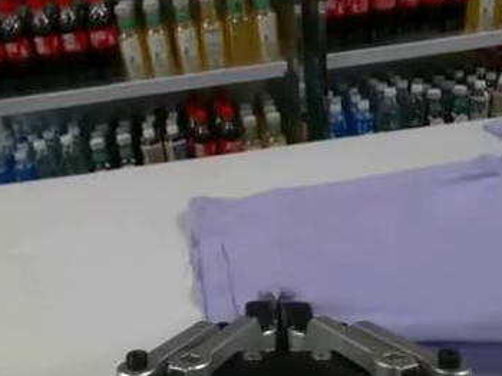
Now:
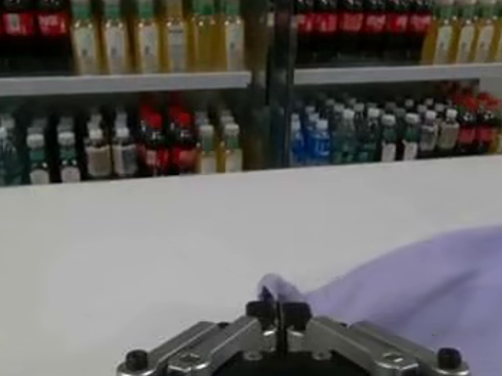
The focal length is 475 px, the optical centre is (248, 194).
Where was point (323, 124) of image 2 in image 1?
[364, 104]
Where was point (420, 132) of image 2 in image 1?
[470, 103]
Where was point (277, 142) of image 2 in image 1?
[320, 127]
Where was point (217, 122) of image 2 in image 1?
[260, 112]
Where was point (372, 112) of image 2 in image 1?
[415, 88]
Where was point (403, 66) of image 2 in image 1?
[445, 38]
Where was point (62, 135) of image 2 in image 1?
[120, 136]
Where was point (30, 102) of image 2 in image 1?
[93, 110]
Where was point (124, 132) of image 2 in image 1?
[173, 129]
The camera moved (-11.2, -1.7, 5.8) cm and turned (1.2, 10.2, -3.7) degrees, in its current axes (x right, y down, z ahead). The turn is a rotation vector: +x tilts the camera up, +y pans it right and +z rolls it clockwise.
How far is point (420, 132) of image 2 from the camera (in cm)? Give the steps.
In image 1: (470, 103)
Lens distortion: small
Without the rotation = (470, 103) rotated by (-1.2, -10.2, 3.7) degrees = (378, 130)
Parallax in x = 378 − 420 = -42 px
Pixels from centre = 378 − 248 = 130 px
Depth = (focal length × move right − pixels from centre × move ahead) ÷ parallax = (475 × (-11.2) − 130 × 5.8) ÷ (-42) = (-5320 − 754) ÷ (-42) = -6074 ÷ (-42) = 144.6 cm
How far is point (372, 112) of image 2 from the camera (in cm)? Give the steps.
In image 1: (415, 88)
Lens distortion: small
Without the rotation = (415, 88) rotated by (-1.2, -10.2, 3.7) degrees = (330, 111)
Parallax in x = 330 − 372 = -42 px
Pixels from centre = 330 − 248 = 82 px
Depth = (focal length × move right − pixels from centre × move ahead) ÷ parallax = (475 × (-11.2) − 82 × 5.8) ÷ (-42) = (-5320 − 475.6) ÷ (-42) = -5795.6 ÷ (-42) = 138.0 cm
